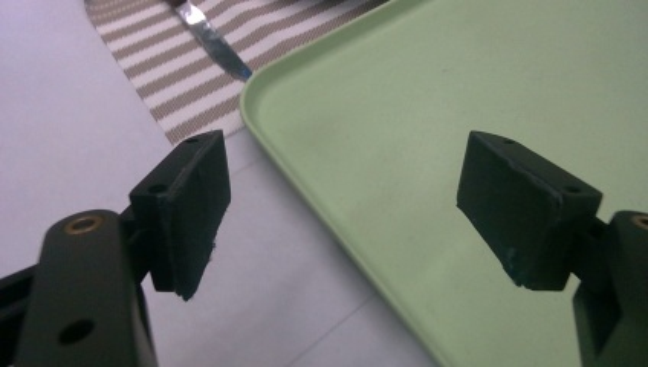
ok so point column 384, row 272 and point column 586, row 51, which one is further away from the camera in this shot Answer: Point column 586, row 51.
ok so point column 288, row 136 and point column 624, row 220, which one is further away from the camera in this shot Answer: Point column 288, row 136.
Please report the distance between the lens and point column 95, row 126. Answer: 7.8 inches.
